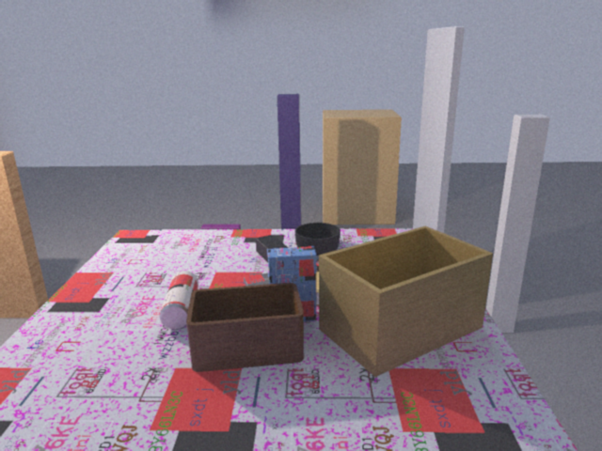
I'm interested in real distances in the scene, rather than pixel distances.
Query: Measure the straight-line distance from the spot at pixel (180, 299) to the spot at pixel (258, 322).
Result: 0.19 m
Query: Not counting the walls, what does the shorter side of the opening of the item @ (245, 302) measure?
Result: 0.10 m
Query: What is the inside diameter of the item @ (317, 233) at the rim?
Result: 0.10 m
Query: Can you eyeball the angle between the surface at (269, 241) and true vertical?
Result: 89°
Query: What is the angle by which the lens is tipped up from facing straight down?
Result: 69°
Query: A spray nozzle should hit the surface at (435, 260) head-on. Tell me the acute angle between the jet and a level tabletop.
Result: 0°
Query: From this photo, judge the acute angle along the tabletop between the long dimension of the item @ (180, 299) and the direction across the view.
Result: 85°
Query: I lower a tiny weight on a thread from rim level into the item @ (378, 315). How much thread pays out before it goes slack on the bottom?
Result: 0.13 m
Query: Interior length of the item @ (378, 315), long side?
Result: 0.23 m
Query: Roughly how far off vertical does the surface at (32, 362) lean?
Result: 90°
